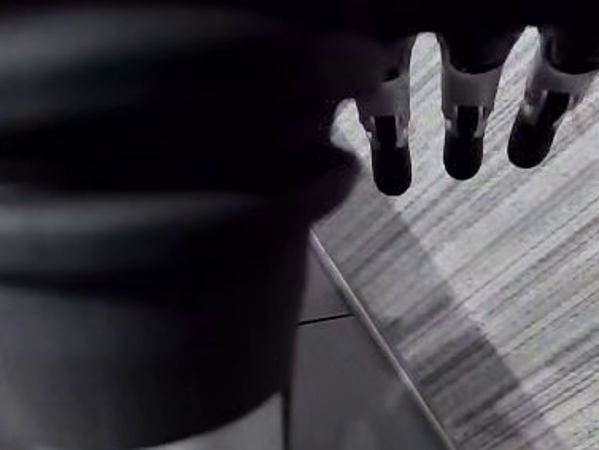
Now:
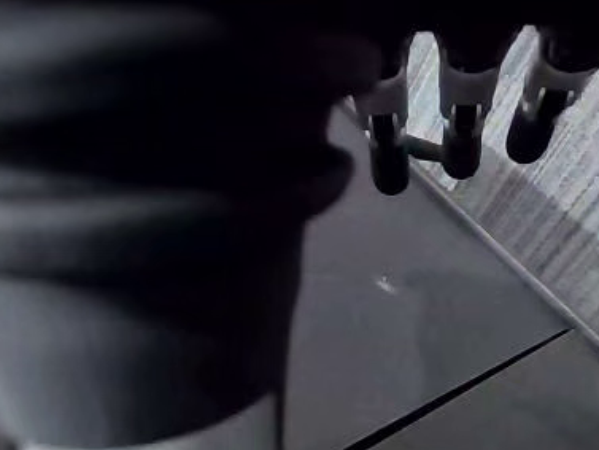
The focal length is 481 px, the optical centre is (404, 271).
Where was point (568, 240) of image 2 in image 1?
[394, 240]
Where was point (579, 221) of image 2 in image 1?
[408, 224]
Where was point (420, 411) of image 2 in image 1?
hidden
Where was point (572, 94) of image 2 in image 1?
on the gripper
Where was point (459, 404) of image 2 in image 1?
hidden
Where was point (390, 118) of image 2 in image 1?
on the gripper
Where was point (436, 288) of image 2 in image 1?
hidden
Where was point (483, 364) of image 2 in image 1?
hidden
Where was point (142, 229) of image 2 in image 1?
on the gripper
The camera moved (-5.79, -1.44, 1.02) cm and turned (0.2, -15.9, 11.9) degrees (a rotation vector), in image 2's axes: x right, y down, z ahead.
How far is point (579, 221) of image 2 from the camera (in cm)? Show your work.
Match in image 1: (408, 224)
Lens distortion: small
With the camera's turn undone = (408, 224) rotated by (-0.2, 15.9, -11.9) degrees = (534, 210)
Parallax in x = 534 − 579 = -45 px
Pixels from centre = 534 − 404 = 130 px
Depth = (focal length × move right − pixels from centre × move ahead) / parallax = (481 × (-5.79) − 130 × 1.02) / (-45) = (-2784.99 − 132.6) / (-45) = -2917.59 / (-45) = 64.8 cm
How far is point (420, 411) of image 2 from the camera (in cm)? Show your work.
Match in image 1: hidden, so can't triangulate
Depth ≈ 24.2 cm
